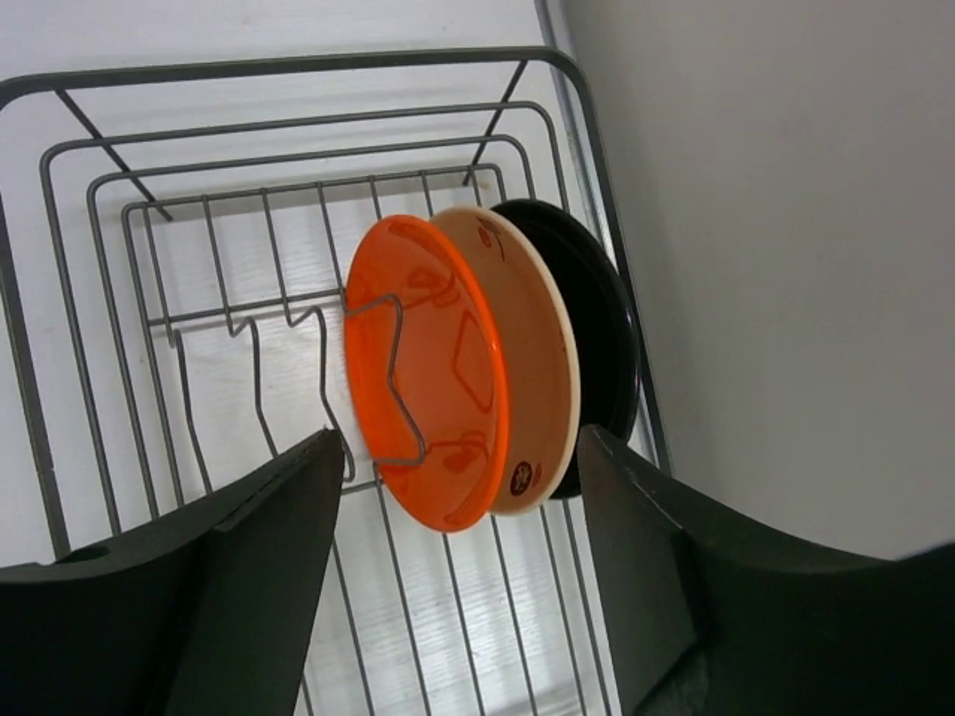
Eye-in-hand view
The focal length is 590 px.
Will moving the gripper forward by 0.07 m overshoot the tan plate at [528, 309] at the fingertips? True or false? false
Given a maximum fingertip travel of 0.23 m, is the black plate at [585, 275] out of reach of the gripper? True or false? false
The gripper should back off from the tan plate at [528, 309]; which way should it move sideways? left
